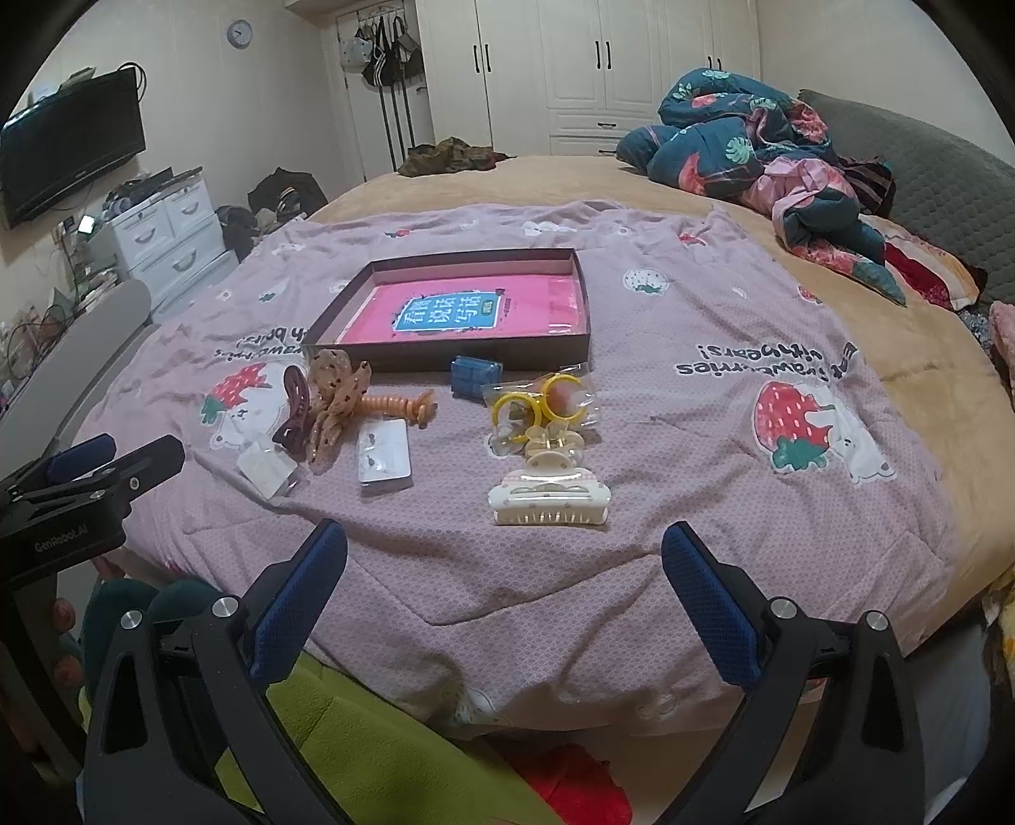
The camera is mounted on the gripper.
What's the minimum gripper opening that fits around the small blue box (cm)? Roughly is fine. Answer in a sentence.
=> Width-wise, the small blue box comes in at 4 cm.
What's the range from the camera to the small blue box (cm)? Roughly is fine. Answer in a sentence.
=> The depth of the small blue box is 34 cm.
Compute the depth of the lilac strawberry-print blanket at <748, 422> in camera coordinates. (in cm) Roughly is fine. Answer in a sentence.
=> The distance between the lens and the lilac strawberry-print blanket at <748, 422> is 29 cm.
